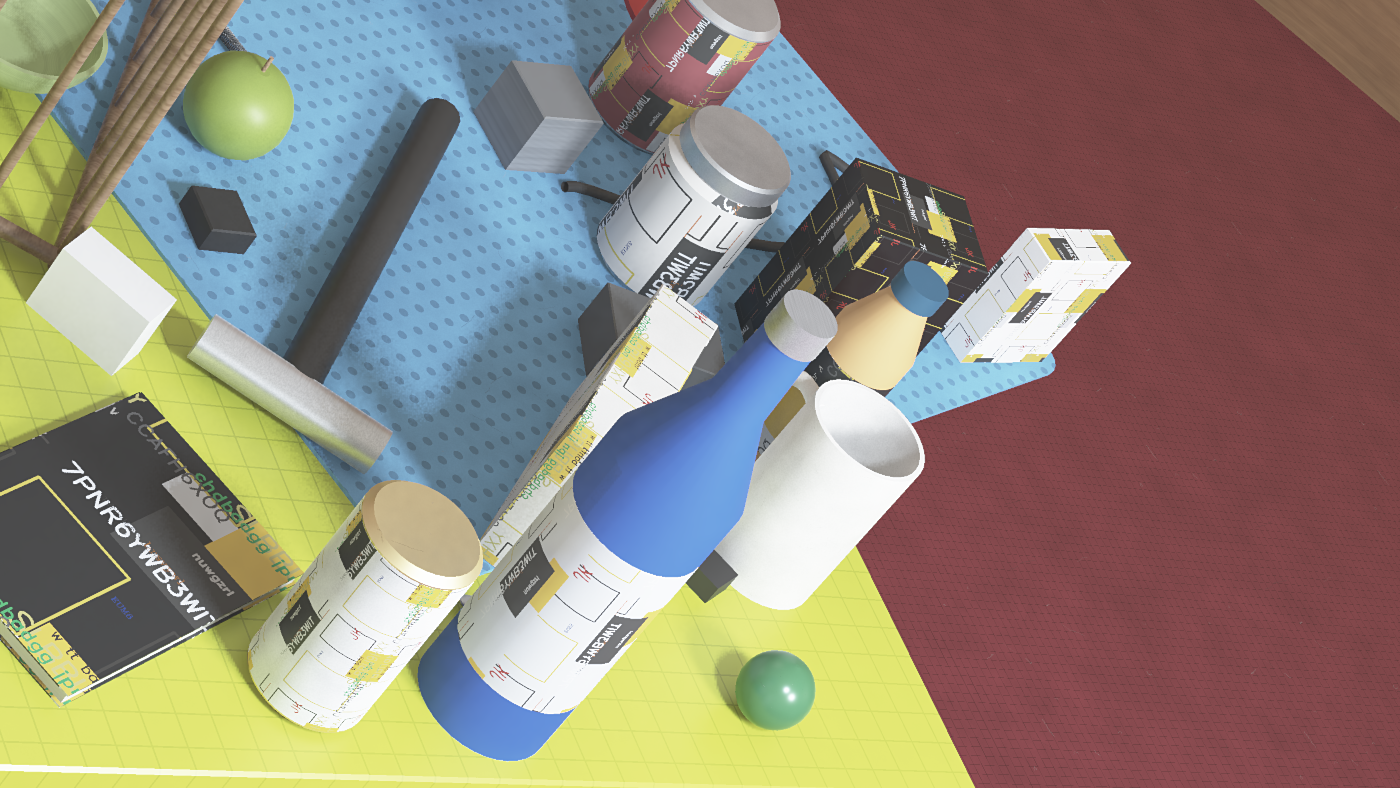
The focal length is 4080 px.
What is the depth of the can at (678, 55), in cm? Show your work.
True span ≈ 7.3 cm
Endpoints: (634, 20), (728, 95)
Apparent span = sqrt((728 - 634)^2 + (95 - 20)^2) = 120 px
Depth = focal length * true span / apparent span = 4080 * 7.3 / 120 = 248.2 cm
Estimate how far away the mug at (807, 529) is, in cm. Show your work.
True span ≈ 13.3 cm
Endpoints: (769, 607), (875, 391)
Apparent span = sqrt((875 - 769)^2 + (607 - 391)^2) = 241 px
Depth = focal length * true span / apparent span = 4080 * 13.3 / 241 = 225.2 cm
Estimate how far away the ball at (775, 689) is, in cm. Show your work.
True span ≈ 4.2 cm
Endpoints: (747, 718), (803, 662)
Apparent span = sqrt((803 - 747)^2 + (718 - 662)^2) = 79 px
Depth = focal length * true span / apparent span = 4080 * 4.2 / 79 = 216.9 cm
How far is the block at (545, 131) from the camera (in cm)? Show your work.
True span ≈ 7.3 cm
Endpoints: (508, 65), (567, 169)
Apparent span = sqrt((567 - 508)^2 + (169 - 65)^2) = 120 px
Depth = focal length * true span / apparent span = 4080 * 7.3 / 120 = 248.2 cm
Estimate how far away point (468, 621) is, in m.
2.020
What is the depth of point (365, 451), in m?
2.112
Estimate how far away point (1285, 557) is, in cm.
394.1
